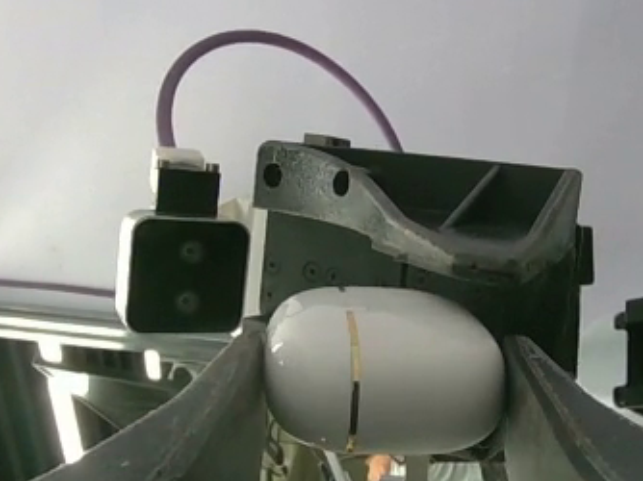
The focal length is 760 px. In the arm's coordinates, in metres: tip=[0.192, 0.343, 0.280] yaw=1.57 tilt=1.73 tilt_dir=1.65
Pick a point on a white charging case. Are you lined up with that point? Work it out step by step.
White charging case: at (368, 366)
Spot straight below the gripper: right of the image
Offset right in the image ≈ -0.011 m
Offset up in the image ≈ -0.012 m
Image right, in the arm's axes = (cos(yaw), sin(yaw)) = (cos(1.57), sin(1.57)) = (0.001, 1.000)
Image up, in the arm's axes = (-sin(yaw), cos(yaw)) = (-1.000, 0.001)
Move = offset right * image right + offset up * image up = -0.011 * (0.001, 1.000) + (-0.012) * (-1.000, 0.001) = (0.012, -0.011) m
New position = tip + move = (0.192, 0.343) + (0.012, -0.011) = (0.204, 0.332) m
Distance to move = sqrt(0.012^2 + (-0.011)^2) = 0.016 m
Lined up (within 0.02 m)? 0.016 < 0.02, so yes
